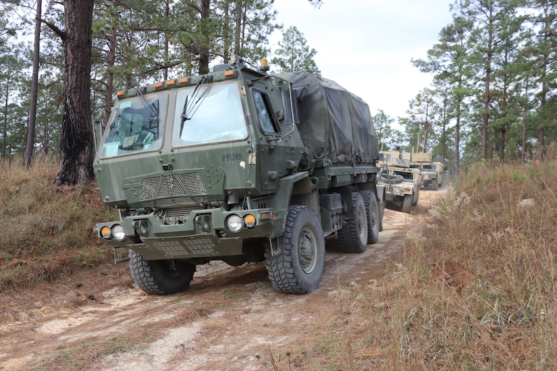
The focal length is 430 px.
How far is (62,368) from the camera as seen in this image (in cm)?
339

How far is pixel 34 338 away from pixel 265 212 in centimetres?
262

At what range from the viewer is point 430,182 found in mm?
27516

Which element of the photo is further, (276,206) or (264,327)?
(276,206)

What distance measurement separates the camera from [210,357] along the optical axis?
3592mm

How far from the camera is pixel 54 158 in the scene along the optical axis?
31.7 feet

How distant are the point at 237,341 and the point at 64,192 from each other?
5.56m

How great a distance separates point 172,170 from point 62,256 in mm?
2790

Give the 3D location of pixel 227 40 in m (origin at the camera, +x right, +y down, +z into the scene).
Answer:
(-1.41, -4.03, 12.05)

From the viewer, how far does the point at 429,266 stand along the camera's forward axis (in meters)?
4.81

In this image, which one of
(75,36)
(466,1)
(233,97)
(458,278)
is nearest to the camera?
(458,278)

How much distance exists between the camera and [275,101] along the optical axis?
5656 mm

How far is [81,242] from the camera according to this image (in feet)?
22.9

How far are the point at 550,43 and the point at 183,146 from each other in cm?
1732

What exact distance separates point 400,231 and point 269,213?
759 cm

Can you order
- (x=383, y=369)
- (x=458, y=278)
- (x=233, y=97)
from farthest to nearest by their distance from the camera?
1. (x=233, y=97)
2. (x=458, y=278)
3. (x=383, y=369)

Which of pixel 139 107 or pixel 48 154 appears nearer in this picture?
pixel 139 107

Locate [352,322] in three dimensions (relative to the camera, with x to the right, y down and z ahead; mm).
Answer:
(635, 1175, 3703)

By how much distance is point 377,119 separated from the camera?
67500 millimetres

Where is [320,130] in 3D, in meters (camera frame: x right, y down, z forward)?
(0.66, -0.86, 6.79)

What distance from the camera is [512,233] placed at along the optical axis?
468 cm

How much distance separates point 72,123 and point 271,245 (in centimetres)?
544

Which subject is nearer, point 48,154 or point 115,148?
point 115,148
